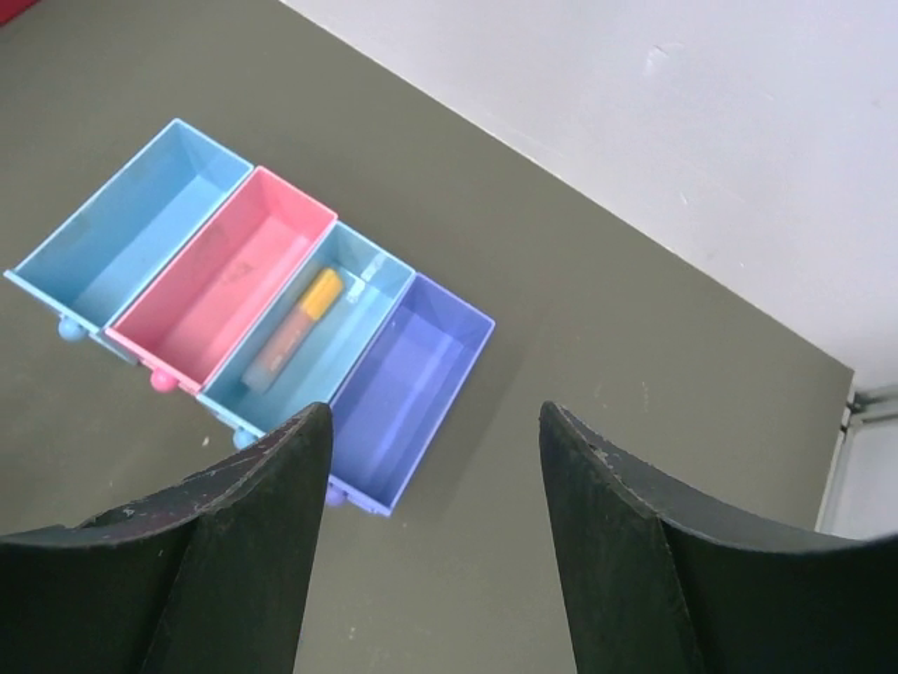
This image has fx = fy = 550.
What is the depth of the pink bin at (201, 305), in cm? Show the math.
Actual size ≈ 17.2 cm
Edges: (149, 365), (305, 194)
Size in pixels = √((305 - 149)² + (365 - 194)²) = 231 px
Distance = focal length · actual size / size in pixels = 550 · 17.2 / 231 = 41.0 cm
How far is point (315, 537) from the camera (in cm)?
13.0
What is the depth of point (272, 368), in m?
0.436
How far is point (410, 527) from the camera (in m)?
0.441
